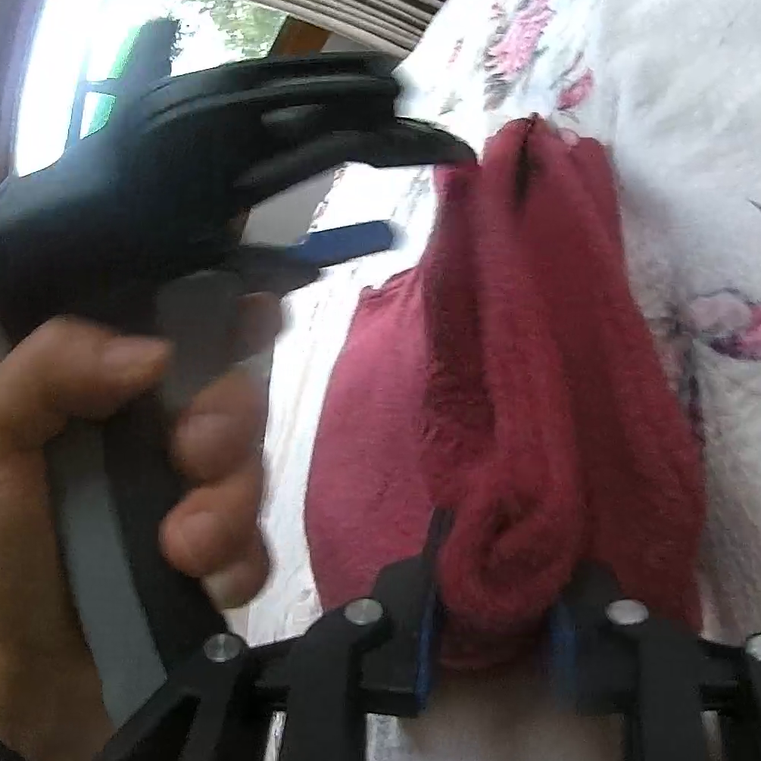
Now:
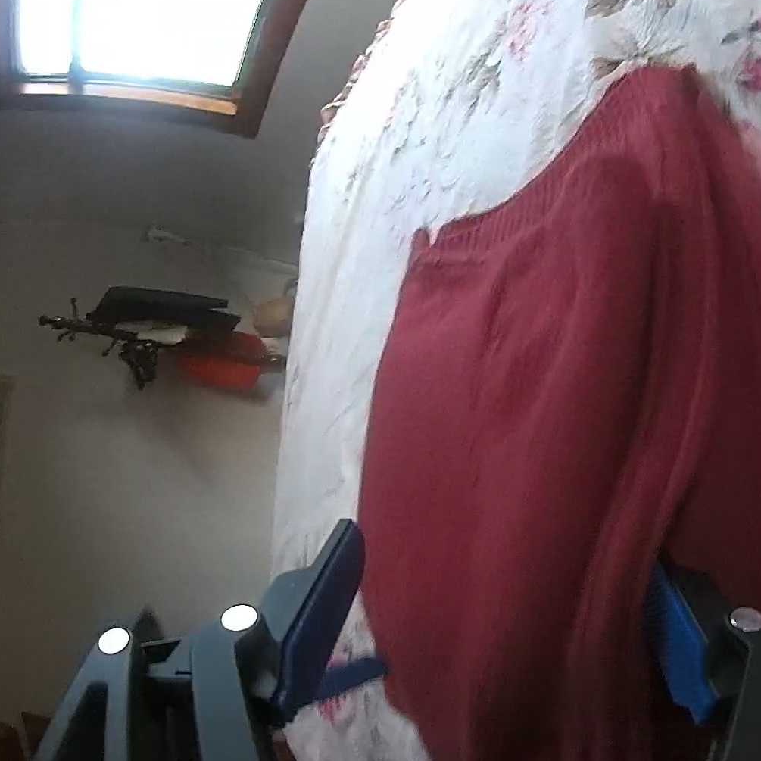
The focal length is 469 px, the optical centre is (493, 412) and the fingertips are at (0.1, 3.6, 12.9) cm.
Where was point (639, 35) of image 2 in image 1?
[512, 113]
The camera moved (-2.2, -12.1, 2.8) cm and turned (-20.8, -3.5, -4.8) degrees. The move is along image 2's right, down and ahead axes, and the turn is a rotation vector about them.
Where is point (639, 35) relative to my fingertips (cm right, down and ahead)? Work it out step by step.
Match in image 1: (512, 113)
Lens distortion: too large to triangulate
Estimated depth ≈ 17.4 cm
Right of the camera ≈ 7.6 cm
Down from the camera ≈ -19.6 cm
From the fingertips = (right, down, depth) − fingertips = (7.6, -19.6, 17.4) − (0.1, 3.6, 12.9) = (7.5, -23.2, 4.5) cm
Between the fingers? no
